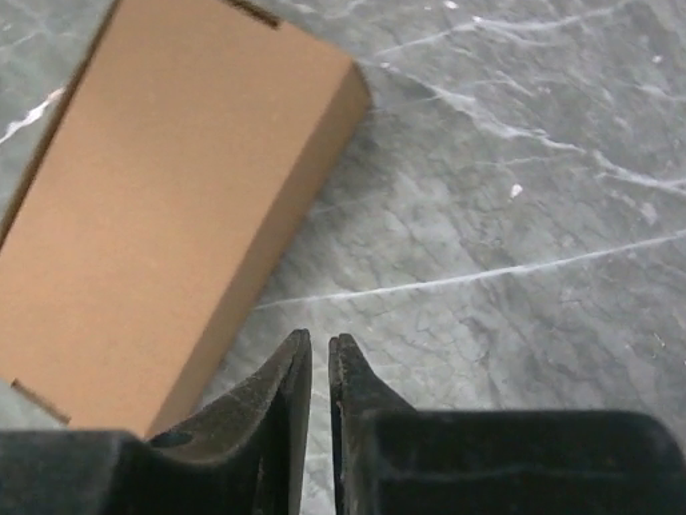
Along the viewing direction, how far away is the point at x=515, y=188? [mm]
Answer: 226
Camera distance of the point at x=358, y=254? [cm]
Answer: 23.9
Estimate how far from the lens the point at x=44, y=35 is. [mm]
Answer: 264
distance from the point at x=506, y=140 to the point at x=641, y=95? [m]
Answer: 0.056
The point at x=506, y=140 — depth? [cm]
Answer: 22.6
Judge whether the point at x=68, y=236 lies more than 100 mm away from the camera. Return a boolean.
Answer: True
